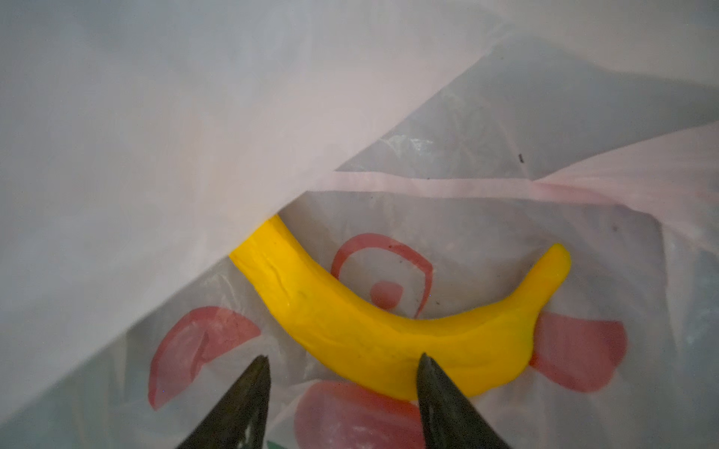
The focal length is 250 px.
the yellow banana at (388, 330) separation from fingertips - 2.5 cm
